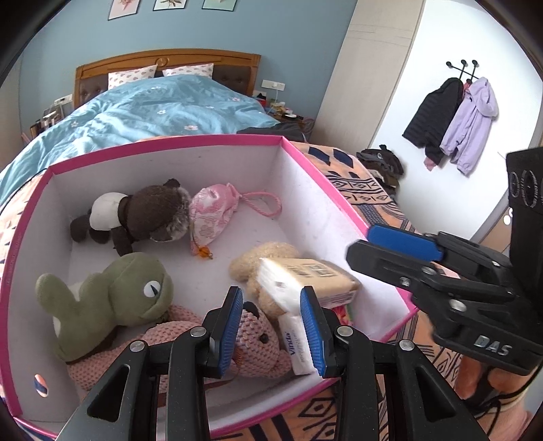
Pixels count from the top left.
From the lens, the spot at pixel (234, 294) is about 4 in away.
When the spot at pixel (127, 89) and the spot at pixel (182, 190) are compared by camera distance, the farther is the spot at pixel (127, 89).
The spot at pixel (208, 88) lies at a distance from the spot at pixel (127, 89) of about 25 in.
Ranking the spot at pixel (208, 88) and the spot at pixel (282, 85) by depth, the farther comes out as the spot at pixel (282, 85).
The spot at pixel (279, 233) lies at roughly 11 in from the camera.
The estimated depth of the spot at pixel (386, 323) from the camera is 6 in.
